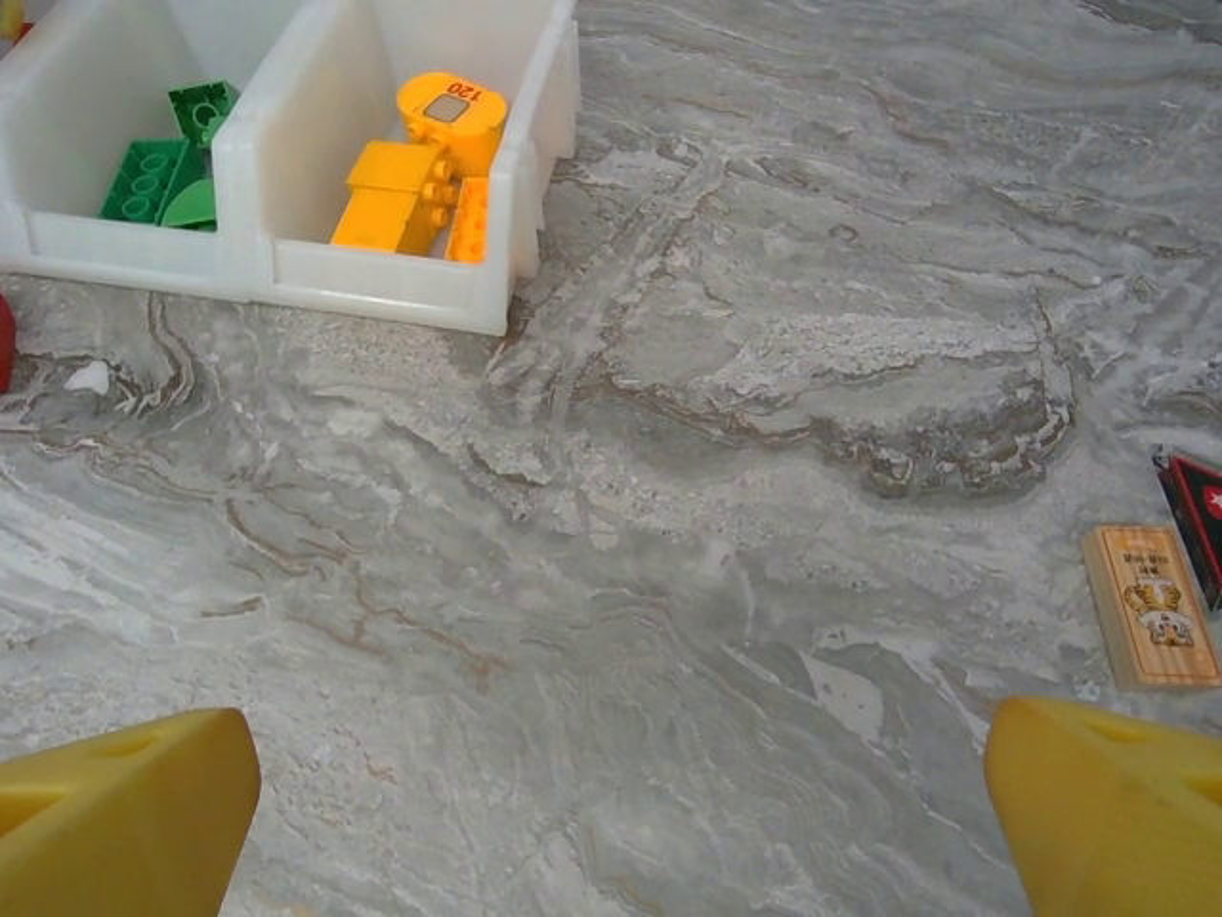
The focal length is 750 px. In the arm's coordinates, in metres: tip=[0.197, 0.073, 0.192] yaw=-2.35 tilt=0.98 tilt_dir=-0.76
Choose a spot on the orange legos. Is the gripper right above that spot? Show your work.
Orange legos: pixel (411, 182)
Where the gripper would land: (638, 842)
Offset right in the picture ~ -0.098 m
Offset up in the picture ~ 0.280 m
Picture right, in the arm's axes = (cos(yaw), sin(yaw)) = (cos(-2.35), sin(-2.35)) = (-0.703, -0.711)
Picture up, in the arm's axes = (-sin(yaw), cos(yaw)) = (0.711, -0.703)
Move = offset right * picture right + offset up * picture up = -0.098 * (-0.703, -0.711) + 0.280 * (0.711, -0.703) = (0.268, -0.127) m
New position = tip + move = (0.197, 0.073) + (0.268, -0.127) = (0.465, -0.054) m
Distance to move = sqrt(0.268**2 + (-0.127)**2) = 0.297 m
Lined up (within 0.02 m)? 0.297 >= 0.02, so no
